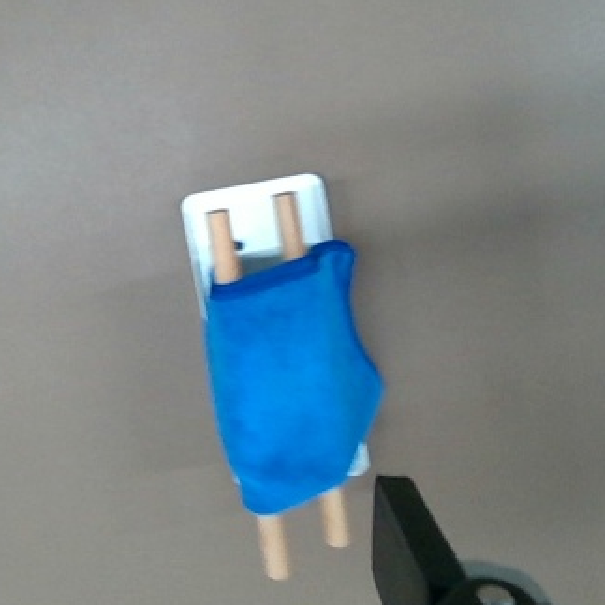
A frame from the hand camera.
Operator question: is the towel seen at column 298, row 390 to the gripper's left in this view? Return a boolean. false
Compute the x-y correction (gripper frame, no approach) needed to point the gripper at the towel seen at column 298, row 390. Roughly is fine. right 7 cm, down 5 cm
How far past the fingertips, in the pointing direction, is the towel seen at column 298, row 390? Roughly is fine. 28 cm
